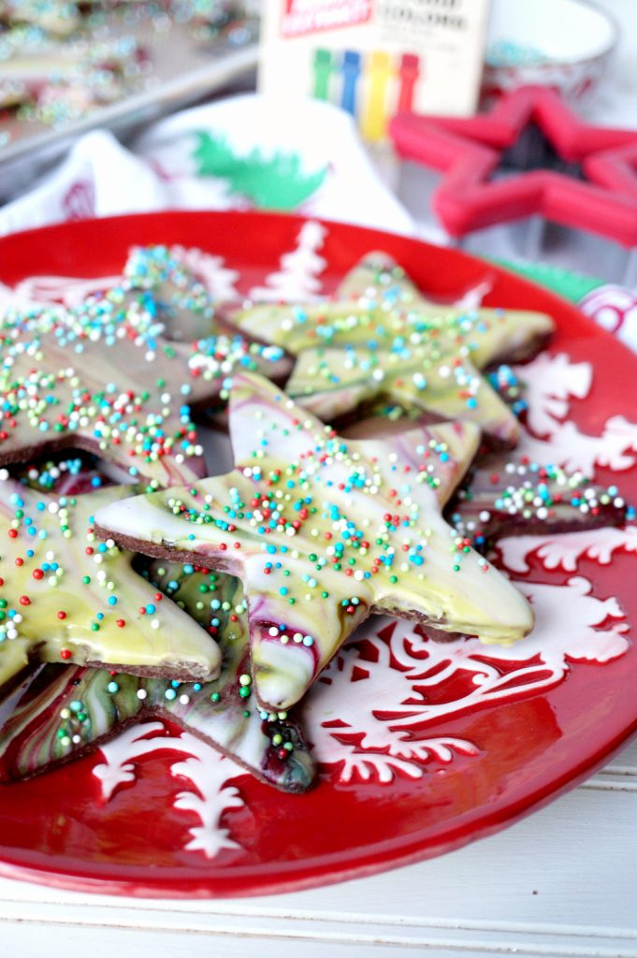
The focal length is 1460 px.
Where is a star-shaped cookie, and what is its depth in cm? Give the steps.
Pixel: (325, 534)
Opposite edges: (104, 508), (525, 600)
Apparent size = sqrt((525 - 104)^2 + (600 - 508)^2) = 431 px
Physical size ≈ 9.0 cm
Depth = focal length * physical size / apparent size = 1460 * 9.0 / 431 = 30.5 cm
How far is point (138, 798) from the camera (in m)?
0.277
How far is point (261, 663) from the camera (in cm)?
28.1
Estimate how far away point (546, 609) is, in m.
0.315
